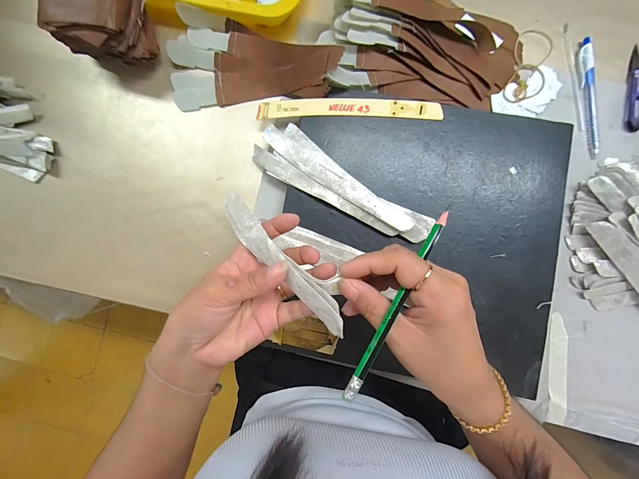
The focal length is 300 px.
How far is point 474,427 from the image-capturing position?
0.703 ft

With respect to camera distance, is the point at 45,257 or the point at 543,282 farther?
the point at 45,257

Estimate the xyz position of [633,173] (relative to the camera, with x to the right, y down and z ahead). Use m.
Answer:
(0.341, -0.072, 0.326)

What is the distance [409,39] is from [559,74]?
18.5cm

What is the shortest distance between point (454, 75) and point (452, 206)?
149 millimetres

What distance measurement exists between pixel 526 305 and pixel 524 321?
0.017m

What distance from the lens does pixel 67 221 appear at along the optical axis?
384mm

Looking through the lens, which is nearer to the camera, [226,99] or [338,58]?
[338,58]

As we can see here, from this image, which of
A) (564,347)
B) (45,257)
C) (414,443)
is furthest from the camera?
(45,257)

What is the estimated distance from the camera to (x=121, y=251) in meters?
0.376

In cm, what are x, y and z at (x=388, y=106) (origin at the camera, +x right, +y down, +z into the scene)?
(7.7, -14.8, 33.5)

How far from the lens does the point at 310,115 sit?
0.345m

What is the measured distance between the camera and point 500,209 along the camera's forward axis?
33.2cm

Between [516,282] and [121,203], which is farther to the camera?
[121,203]

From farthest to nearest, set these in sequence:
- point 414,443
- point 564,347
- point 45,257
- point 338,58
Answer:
point 45,257 > point 564,347 > point 338,58 > point 414,443

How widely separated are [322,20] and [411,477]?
45.8cm

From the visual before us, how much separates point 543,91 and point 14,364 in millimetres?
1734

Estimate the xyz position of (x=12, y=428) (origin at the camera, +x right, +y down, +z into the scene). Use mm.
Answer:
(-1179, 726, 1158)

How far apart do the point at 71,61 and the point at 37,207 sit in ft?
0.619

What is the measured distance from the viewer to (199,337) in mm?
225

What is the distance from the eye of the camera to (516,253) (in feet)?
1.076

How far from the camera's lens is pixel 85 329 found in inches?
44.84

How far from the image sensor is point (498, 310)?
33.0 centimetres
